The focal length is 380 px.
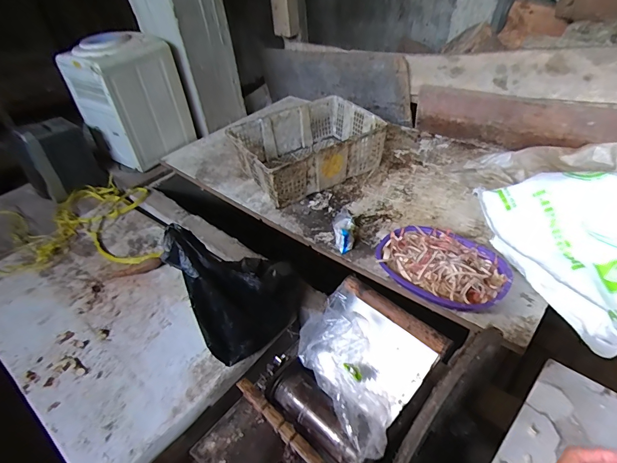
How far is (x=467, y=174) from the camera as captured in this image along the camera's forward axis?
1252mm

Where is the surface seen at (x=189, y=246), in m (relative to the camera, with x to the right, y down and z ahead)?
(-0.246, 0.031, 0.791)

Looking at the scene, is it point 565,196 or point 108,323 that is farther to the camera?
point 108,323

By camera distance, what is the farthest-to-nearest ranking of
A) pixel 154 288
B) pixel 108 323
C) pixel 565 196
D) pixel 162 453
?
pixel 154 288 > pixel 108 323 > pixel 565 196 > pixel 162 453

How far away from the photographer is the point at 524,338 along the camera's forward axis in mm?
816

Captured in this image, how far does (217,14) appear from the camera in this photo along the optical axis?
4.982 feet

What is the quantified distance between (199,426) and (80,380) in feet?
0.977

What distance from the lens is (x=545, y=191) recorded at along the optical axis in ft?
2.961

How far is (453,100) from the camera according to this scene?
4.720ft

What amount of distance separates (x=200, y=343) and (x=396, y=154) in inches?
37.92

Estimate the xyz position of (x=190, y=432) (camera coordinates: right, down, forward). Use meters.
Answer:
(-0.251, 0.427, 0.814)

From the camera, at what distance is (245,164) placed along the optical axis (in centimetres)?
138.4

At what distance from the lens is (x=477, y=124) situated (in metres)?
1.427

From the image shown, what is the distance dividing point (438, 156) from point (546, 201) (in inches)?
21.44

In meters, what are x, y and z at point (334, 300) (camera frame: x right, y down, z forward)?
(0.038, 0.103, 0.569)

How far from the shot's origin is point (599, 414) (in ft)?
1.596

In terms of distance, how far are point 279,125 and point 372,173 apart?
0.390 metres

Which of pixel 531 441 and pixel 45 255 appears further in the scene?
pixel 45 255

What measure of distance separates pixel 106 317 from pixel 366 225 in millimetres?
761

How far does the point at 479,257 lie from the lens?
0.909 m

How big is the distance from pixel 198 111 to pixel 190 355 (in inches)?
43.62

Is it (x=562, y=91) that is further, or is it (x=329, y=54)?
(x=329, y=54)

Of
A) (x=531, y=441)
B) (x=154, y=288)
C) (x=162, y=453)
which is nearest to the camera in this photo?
(x=531, y=441)
